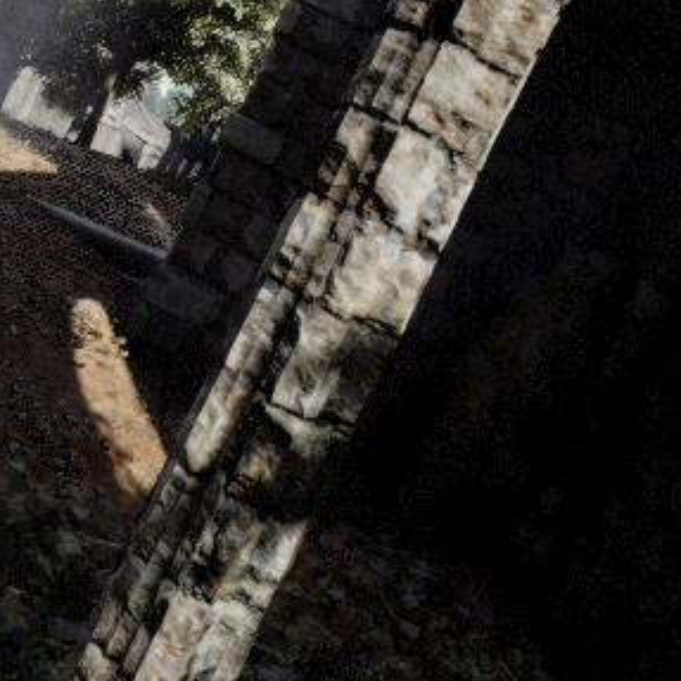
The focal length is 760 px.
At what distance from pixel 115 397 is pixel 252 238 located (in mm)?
2084

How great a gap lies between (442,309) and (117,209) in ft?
20.8

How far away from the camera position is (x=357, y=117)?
257cm

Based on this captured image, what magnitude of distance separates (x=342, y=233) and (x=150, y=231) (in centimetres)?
1065

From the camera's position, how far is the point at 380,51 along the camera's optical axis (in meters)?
2.54

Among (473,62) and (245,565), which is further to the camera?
(245,565)

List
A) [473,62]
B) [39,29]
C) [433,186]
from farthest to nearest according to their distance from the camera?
[39,29] → [433,186] → [473,62]

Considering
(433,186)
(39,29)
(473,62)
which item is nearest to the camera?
(473,62)

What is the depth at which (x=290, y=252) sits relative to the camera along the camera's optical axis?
2614 millimetres

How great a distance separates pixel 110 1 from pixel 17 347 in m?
14.1

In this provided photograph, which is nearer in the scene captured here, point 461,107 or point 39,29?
point 461,107

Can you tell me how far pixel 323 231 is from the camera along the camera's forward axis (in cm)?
259

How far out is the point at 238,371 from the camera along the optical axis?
104 inches

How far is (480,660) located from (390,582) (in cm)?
73

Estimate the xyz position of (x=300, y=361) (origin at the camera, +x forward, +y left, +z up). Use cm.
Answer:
(252, 14, -6)

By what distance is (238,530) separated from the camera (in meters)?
2.58

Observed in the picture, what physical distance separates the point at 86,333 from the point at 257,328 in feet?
14.4

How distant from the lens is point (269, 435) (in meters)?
2.55

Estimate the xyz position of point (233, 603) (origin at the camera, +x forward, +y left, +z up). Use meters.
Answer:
(2.72, 0.37, -0.87)

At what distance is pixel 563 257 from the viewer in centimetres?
653

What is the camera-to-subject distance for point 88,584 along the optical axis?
13.9ft

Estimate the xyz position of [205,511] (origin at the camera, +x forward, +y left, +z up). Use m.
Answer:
(2.62, 0.45, -0.55)
